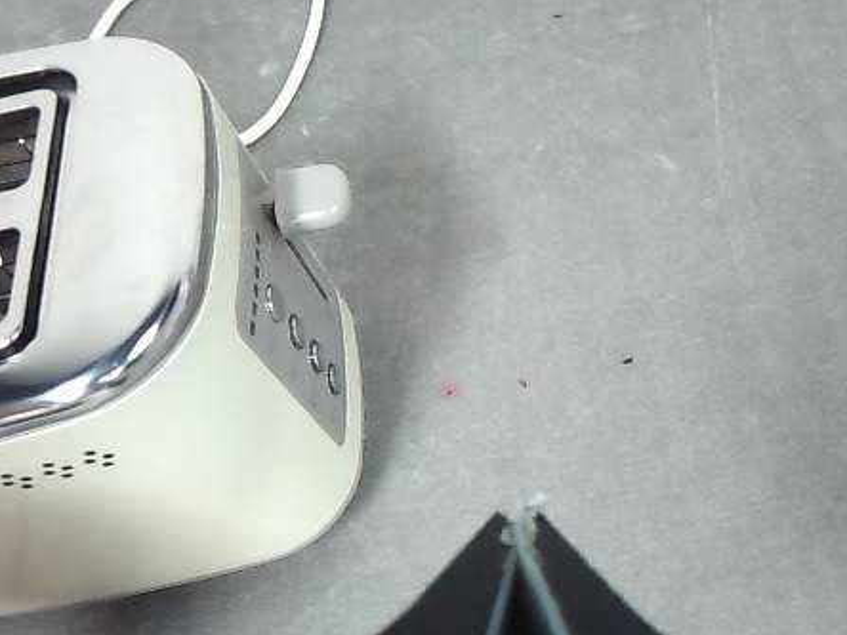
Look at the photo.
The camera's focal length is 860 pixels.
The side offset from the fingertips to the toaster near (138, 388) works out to 11.3 cm left.
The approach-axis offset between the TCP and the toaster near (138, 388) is 11.4 cm.
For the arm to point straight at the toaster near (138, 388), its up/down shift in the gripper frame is 2.4 cm down.
